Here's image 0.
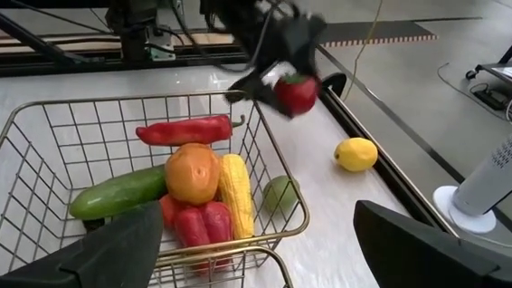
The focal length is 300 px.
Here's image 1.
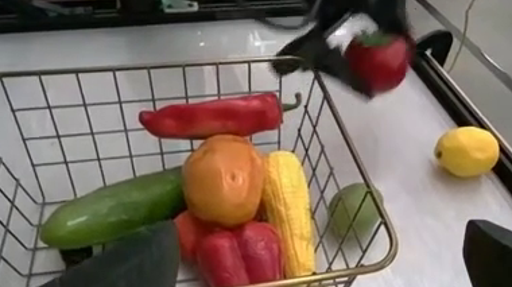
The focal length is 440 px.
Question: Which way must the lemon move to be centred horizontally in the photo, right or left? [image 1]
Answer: left

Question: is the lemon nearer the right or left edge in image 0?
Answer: right

